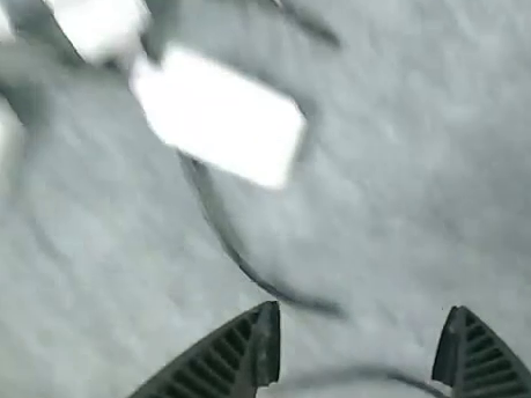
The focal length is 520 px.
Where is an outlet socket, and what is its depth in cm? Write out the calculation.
Pixel: (219, 115)
Edges: (132, 75), (297, 151)
Span in the image = √((297 − 132)² + (151 − 75)²) = 182 px
True span ≈ 6.8 cm
Depth = focal length × true span / span in the image = 520 × 6.8 / 182 = 19.4 cm
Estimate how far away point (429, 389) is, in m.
0.235
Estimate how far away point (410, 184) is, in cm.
22.1
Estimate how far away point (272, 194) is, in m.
0.214
